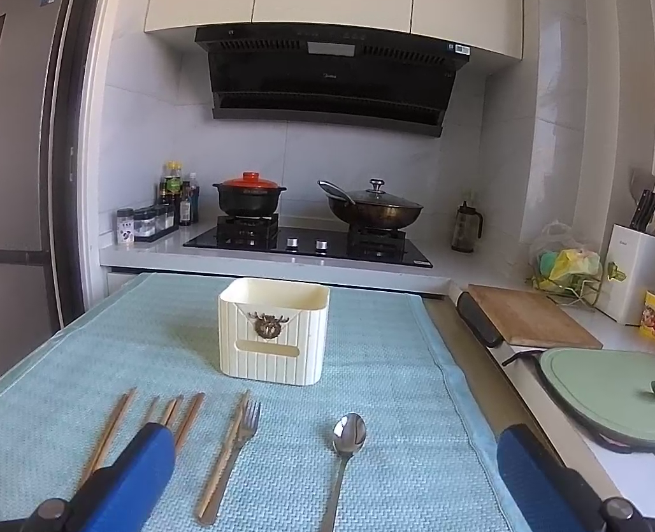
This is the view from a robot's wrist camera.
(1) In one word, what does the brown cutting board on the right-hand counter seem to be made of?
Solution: Wood
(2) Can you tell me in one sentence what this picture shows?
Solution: A robot's gripper reaches over a cloth-covered table with chopsticks, a fork, a spoon and a cream container, in a kitchen with pots on a stove behind.
(3) Need the farther of the holder seen at column 274, row 330 and the spoon seen at column 341, row 467 from the camera.
Solution: the holder
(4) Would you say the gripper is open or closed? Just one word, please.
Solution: Open
